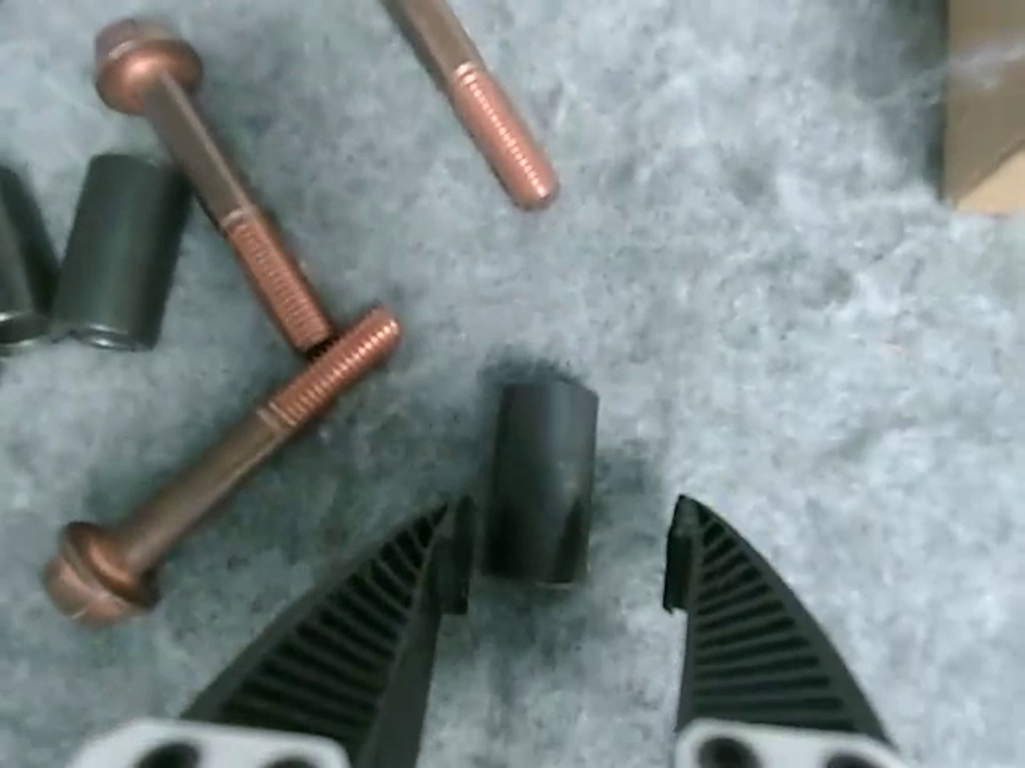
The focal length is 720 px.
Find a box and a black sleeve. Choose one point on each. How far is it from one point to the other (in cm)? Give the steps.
Box: pixel (985, 96), depth ≈ 12.8 cm
Black sleeve: pixel (540, 477), depth ≈ 12.1 cm
Gap across the image ≈ 10.3 cm
Depth gap = 12.8 − 12.1 = 0.7 cm
Straight-line distance = √(gap across the image² + depth gap²) = √(10.3² + 0.7²) = 10.3 cm
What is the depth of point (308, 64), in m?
0.151
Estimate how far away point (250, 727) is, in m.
0.077
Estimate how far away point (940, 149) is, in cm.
14.3
